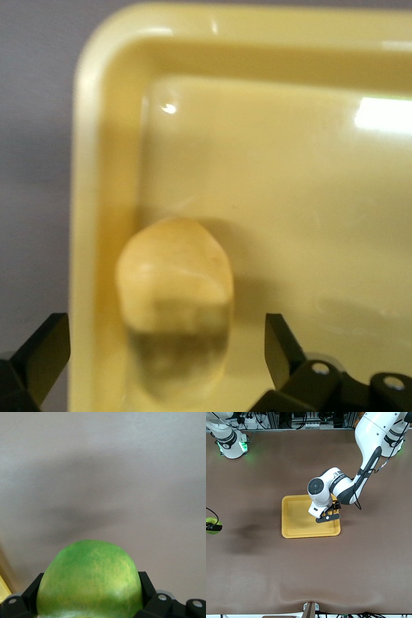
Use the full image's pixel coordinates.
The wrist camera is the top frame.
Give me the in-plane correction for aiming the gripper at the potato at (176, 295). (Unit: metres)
right by 0.004, up by 0.019
